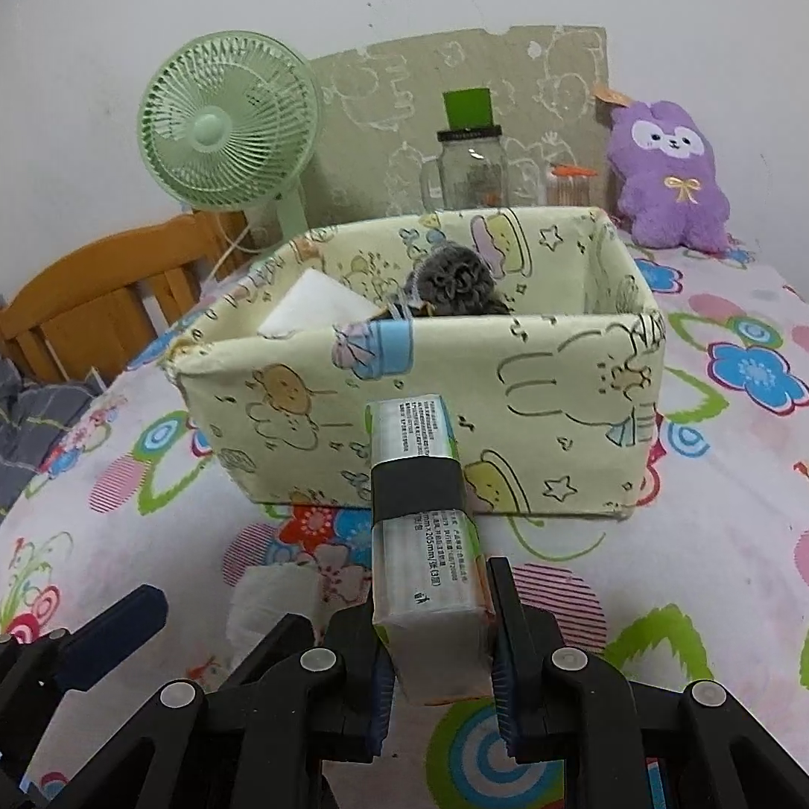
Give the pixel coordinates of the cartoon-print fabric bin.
x=544, y=411
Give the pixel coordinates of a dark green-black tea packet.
This photo doesn't show any dark green-black tea packet.
